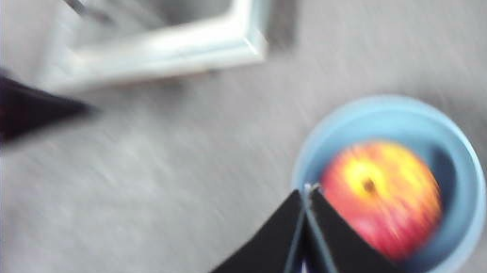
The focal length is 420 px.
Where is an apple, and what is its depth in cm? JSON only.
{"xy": [384, 190], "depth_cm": 25.3}
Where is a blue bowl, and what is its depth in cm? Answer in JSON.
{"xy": [407, 121], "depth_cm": 29.1}
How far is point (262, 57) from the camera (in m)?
0.41
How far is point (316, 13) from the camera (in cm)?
40.2
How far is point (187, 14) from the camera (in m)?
0.48
